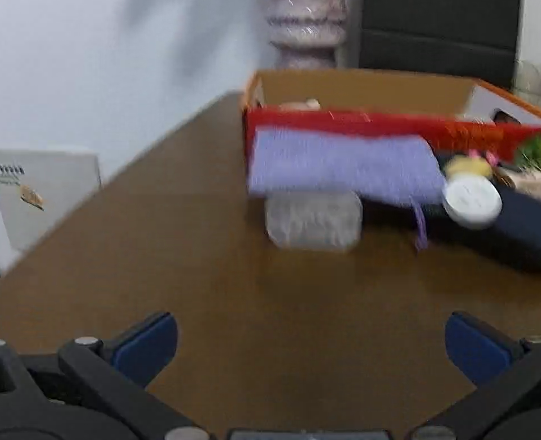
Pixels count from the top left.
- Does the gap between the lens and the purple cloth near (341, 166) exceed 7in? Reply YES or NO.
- YES
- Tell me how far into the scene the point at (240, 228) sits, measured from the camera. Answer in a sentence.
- I'd estimate 12.6in.
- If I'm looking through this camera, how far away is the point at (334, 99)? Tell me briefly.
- 22.3in from the camera.
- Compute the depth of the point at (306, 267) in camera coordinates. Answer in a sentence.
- I'd say 10.9in.
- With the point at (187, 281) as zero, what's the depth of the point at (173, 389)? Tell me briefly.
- Around -3.0in, I think.
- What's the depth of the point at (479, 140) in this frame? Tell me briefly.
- 13.9in from the camera.
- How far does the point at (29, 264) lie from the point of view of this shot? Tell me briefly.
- Maybe 10.9in.
